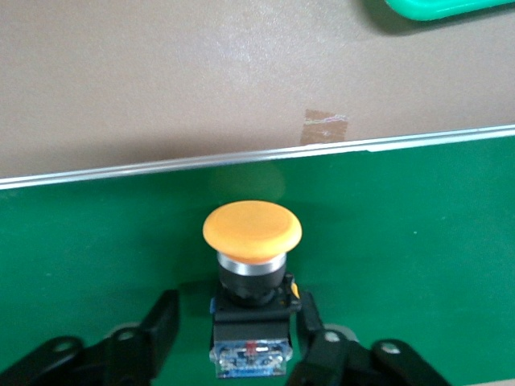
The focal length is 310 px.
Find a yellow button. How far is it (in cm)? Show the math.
Position in the image: (251, 231)
Opposite edges: (203, 232), (301, 232)
Size in pixels = 301 - 203 = 98 px
Real size: about 3.9 cm
Distance from the camera = focal length * real size / size in pixels = 310 * 3.9 / 98 = 12.3 cm
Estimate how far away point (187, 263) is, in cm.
14.9
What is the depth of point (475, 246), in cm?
15.9
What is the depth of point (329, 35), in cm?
18.9
